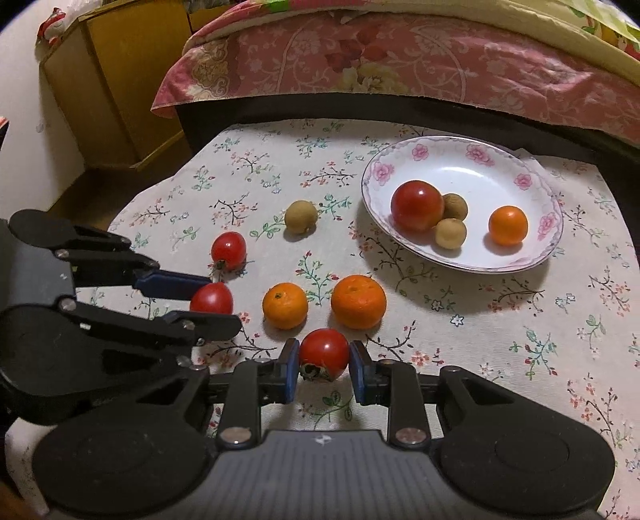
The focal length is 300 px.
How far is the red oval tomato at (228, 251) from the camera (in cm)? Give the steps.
Physical size ≈ 3.2 cm
Edges: (228, 231), (228, 270)
Size in pixels = 270 - 231 = 39 px
Distance from the camera = focal length × physical size / size in pixels = 300 × 3.2 / 39 = 24.6 cm
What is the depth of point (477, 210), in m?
0.24
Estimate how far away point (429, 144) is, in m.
0.28
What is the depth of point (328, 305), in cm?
21.6
